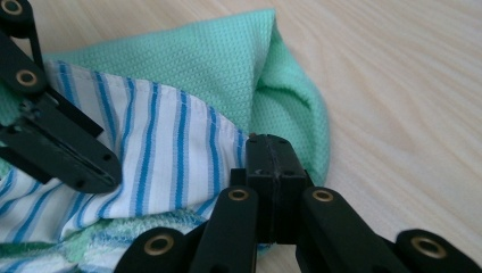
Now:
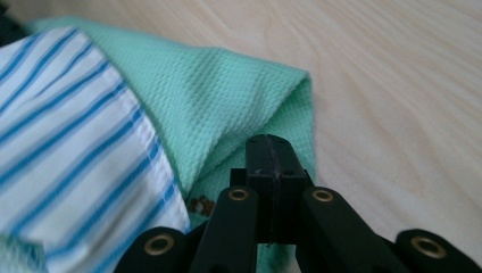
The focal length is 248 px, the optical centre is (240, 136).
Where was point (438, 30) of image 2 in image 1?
[422, 16]
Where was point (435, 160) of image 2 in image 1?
[423, 123]
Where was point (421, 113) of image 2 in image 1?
[409, 85]
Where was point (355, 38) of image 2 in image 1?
[351, 25]
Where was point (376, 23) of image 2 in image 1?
[369, 12]
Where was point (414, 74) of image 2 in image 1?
[403, 54]
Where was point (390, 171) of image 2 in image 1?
[384, 132]
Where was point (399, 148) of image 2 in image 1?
[391, 114]
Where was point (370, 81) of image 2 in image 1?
[364, 60]
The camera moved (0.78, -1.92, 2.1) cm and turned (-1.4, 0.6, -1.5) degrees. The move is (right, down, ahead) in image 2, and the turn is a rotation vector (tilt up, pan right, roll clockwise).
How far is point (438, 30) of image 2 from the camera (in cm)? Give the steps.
Same point in image 1: (422, 16)
Lens distortion: small
Without the rotation = (422, 16) rotated by (1.4, -0.6, 1.5) degrees = (423, 14)
Parallax in y = 14 - 30 = -16 px
Pixels from centre = 14 - 136 = -122 px
Depth = (focal length × move down - pixels from centre × move ahead) / parallax = (248 × (-1.92) - (-122) × 2.1) / (-16) = (-476.16 - (-256.2)) / (-16) = -219.96 / (-16) = 13.7 cm
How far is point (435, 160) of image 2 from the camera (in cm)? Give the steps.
Same point in image 1: (423, 123)
Lens distortion: small
Without the rotation = (423, 123) rotated by (1.4, -0.6, 1.5) degrees = (420, 122)
Parallax in y = 122 - 160 = -38 px
Pixels from centre = 122 - 136 = -14 px
Depth = (focal length × move down - pixels from centre × move ahead) / parallax = (248 × (-1.92) - (-14) × 2.1) / (-38) = (-476.16 - (-29.4)) / (-38) = -446.76 / (-38) = 11.8 cm
